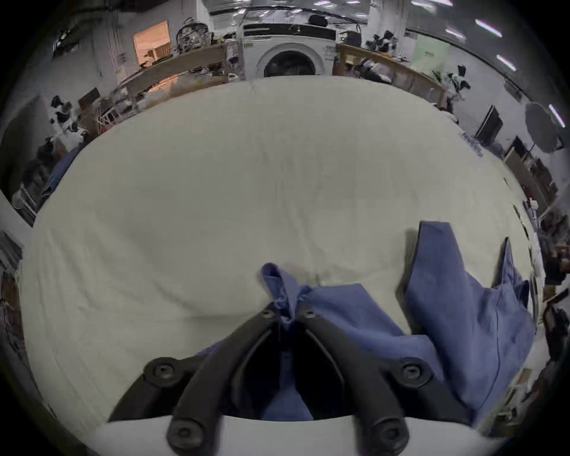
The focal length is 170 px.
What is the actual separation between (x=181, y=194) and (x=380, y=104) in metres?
0.493

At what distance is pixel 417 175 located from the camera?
199mm

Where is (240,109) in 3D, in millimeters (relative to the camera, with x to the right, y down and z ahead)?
(-82, -220, 255)

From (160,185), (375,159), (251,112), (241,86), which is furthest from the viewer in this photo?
(241,86)

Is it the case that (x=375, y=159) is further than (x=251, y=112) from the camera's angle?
No

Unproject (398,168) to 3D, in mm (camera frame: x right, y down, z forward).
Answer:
(163, -86, 198)

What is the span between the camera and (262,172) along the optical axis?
183 mm

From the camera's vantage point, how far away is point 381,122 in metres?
0.251

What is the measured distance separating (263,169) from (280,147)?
0.037 meters

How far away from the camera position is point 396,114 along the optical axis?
0.294m

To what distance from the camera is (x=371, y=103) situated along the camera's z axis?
31.3cm

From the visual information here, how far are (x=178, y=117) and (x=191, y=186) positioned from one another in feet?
0.787

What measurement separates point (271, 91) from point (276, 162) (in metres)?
0.279

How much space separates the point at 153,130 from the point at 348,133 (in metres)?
0.374

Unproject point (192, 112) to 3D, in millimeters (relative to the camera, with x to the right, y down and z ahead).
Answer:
(-192, -241, 265)

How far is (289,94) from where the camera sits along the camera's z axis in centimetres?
30.0

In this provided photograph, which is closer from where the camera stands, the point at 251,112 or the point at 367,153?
the point at 367,153

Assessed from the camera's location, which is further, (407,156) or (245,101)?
(245,101)

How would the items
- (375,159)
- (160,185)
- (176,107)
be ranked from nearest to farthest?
(160,185) → (375,159) → (176,107)

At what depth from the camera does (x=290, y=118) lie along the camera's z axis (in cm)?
23.2

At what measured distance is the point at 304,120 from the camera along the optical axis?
227 millimetres

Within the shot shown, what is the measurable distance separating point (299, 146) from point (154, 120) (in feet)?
1.260

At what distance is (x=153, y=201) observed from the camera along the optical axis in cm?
16.2
